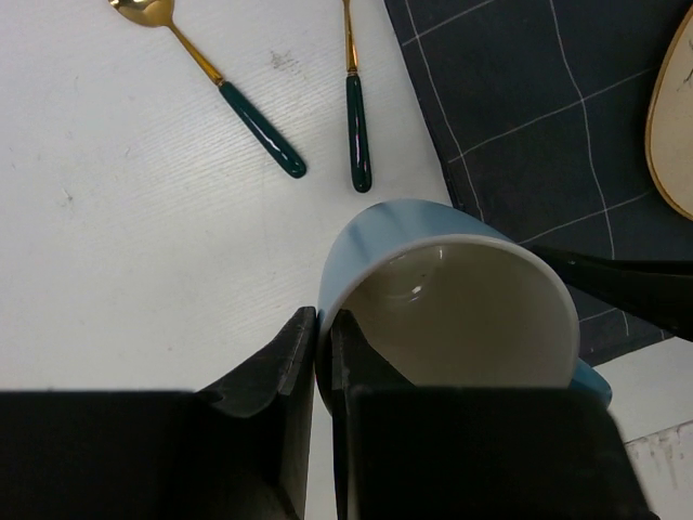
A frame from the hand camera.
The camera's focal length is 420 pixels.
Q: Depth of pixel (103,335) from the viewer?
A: Around 14.1 inches.
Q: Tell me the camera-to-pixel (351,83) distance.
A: Around 11.7 inches.
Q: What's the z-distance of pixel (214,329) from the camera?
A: Around 14.2 inches.
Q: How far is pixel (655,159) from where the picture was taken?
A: Around 12.1 inches.
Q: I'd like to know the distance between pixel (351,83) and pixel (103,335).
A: Around 11.3 inches.
